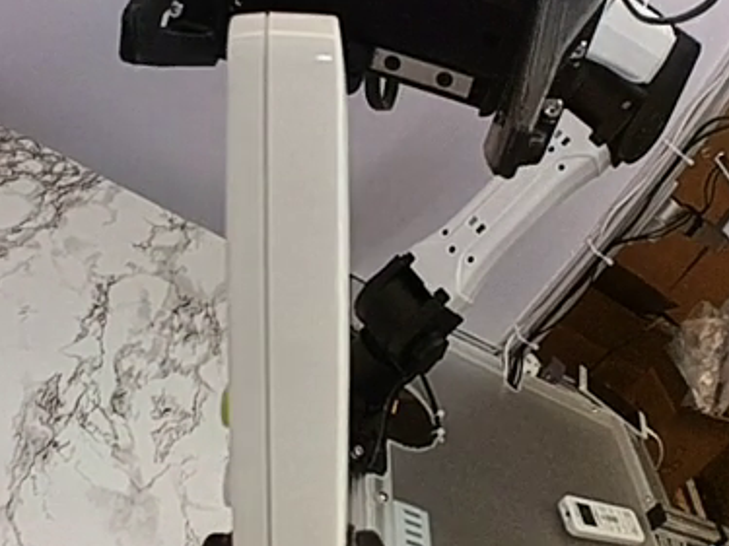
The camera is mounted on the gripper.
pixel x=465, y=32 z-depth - 208 mm
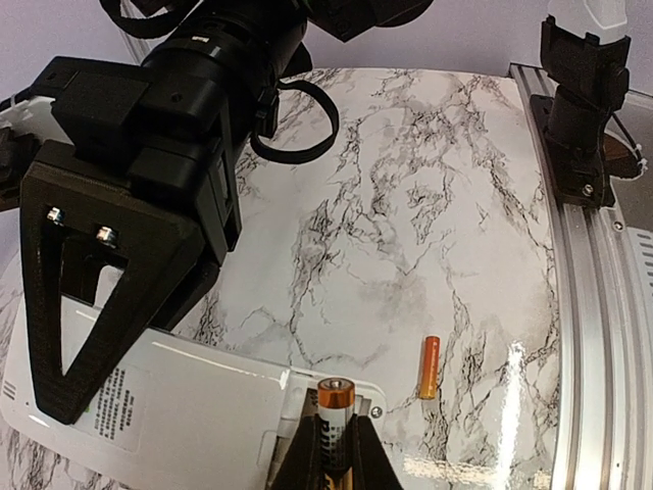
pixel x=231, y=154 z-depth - 103 mm
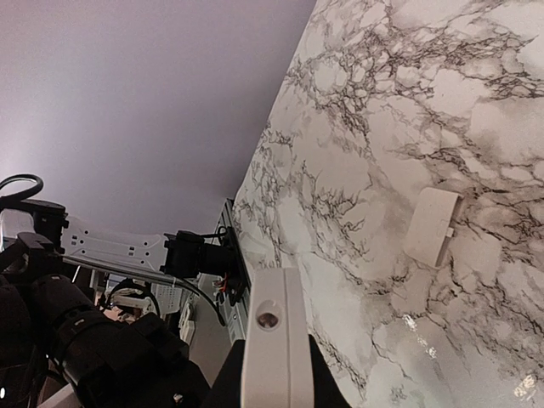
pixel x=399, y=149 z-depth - 247 mm
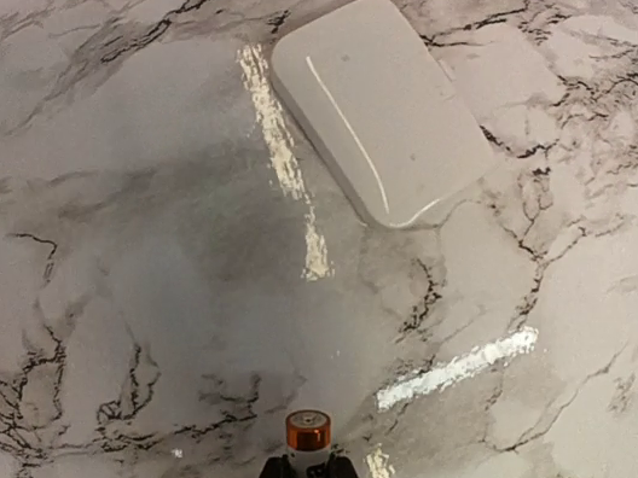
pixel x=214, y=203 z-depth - 97 mm
